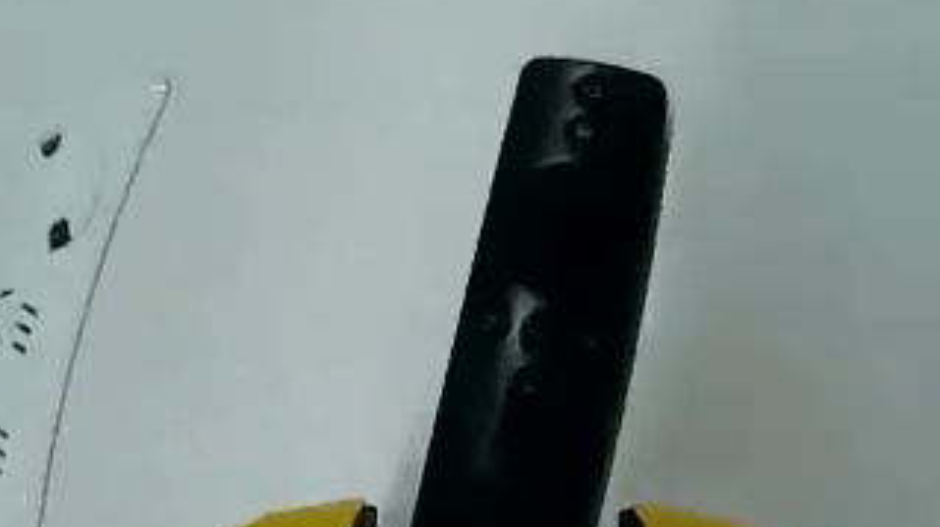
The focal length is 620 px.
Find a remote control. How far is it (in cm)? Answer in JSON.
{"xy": [537, 378], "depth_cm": 13.1}
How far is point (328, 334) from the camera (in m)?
0.146
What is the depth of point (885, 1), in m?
0.166
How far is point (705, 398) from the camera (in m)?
0.135
